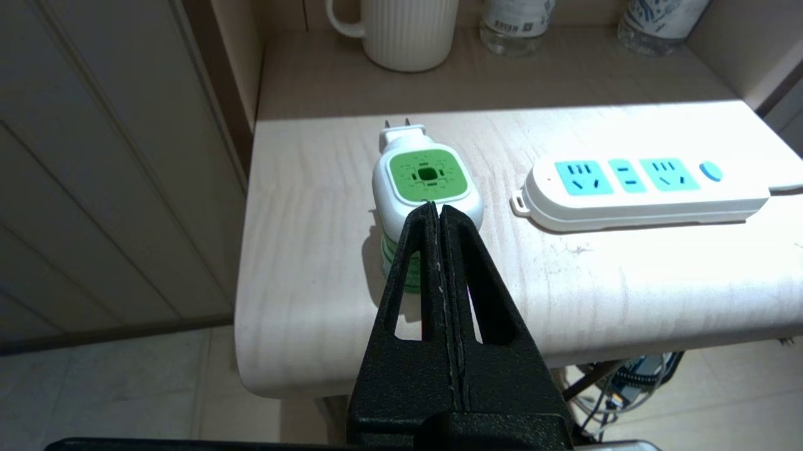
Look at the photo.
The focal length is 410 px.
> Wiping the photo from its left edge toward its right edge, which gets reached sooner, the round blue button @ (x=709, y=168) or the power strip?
The power strip.
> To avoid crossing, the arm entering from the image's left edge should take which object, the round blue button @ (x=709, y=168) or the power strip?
The power strip.
